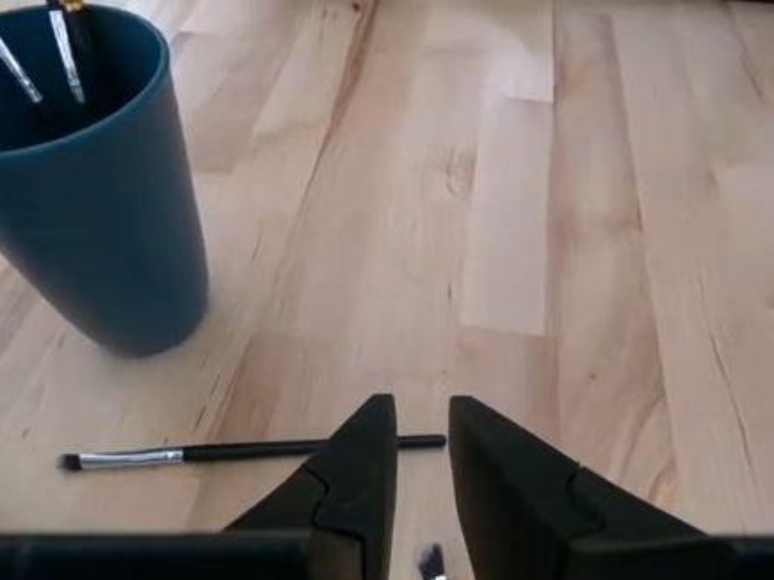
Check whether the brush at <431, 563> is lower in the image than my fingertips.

Yes.

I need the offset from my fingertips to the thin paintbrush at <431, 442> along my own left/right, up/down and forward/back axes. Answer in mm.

Right by 14 mm; down by 71 mm; forward by 111 mm.

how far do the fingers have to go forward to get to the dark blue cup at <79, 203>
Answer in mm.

85 mm.

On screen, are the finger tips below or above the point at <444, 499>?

Above.

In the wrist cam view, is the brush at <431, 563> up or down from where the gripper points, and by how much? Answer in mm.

Down by 99 mm.

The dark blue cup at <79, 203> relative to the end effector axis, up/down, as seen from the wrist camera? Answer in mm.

Up by 30 mm.

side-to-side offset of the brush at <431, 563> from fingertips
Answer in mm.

Right by 12 mm.

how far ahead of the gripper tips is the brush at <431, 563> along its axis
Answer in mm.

72 mm.

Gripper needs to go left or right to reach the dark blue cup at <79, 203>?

Left.

